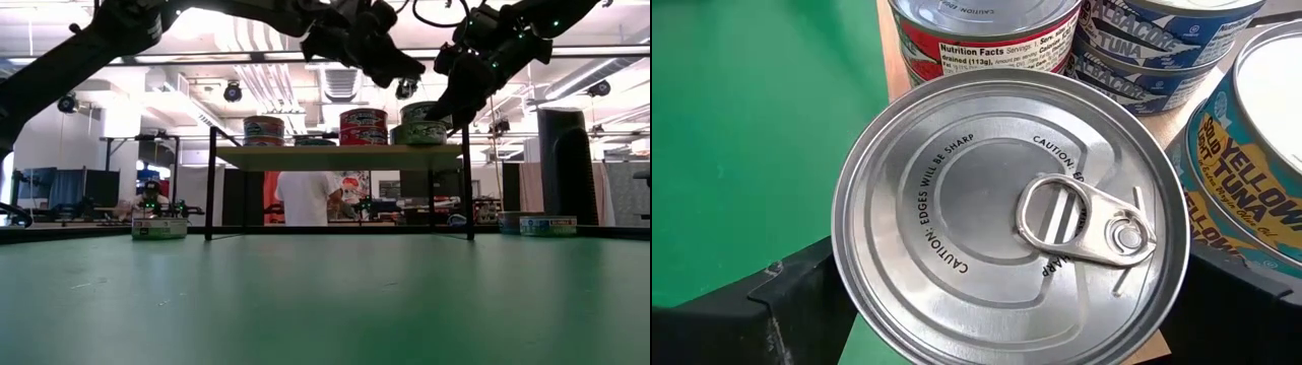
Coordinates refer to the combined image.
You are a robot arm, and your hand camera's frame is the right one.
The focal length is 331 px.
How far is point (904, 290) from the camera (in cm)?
8.3
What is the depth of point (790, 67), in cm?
41.4
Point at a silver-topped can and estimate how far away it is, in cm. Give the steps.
Location: (1009, 213)
Opposite edges: (832, 216), (1187, 216)
Span in the image = 1187 − 832 = 355 px
Real span ≈ 9.2 cm
Depth = focal length × real span ÷ span in the image = 331 × 9.2 ÷ 355 = 8.6 cm
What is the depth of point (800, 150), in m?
0.351
